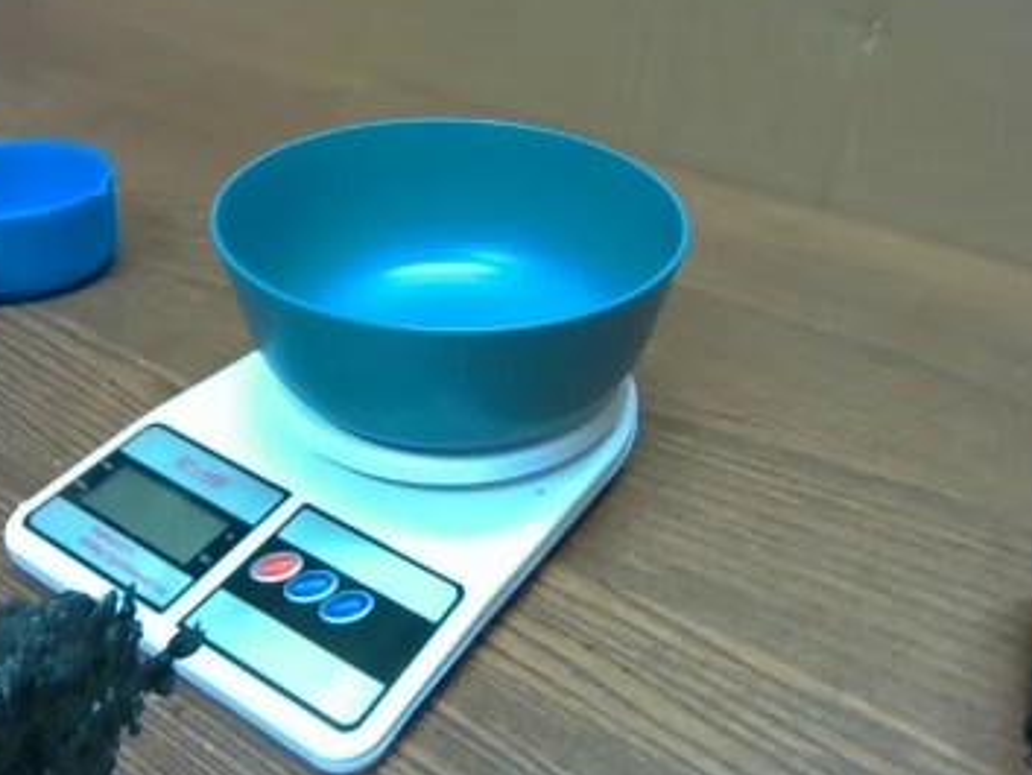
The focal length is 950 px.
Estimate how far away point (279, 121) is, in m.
0.669
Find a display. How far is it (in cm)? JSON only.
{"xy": [133, 501], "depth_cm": 31.6}
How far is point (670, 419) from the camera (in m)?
0.416
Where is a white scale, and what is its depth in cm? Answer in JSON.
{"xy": [340, 551], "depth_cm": 30.5}
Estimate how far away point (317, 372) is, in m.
0.296
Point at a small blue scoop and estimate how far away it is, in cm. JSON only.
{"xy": [42, 217], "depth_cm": 42.3}
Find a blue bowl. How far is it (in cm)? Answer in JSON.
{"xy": [451, 247], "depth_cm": 42.0}
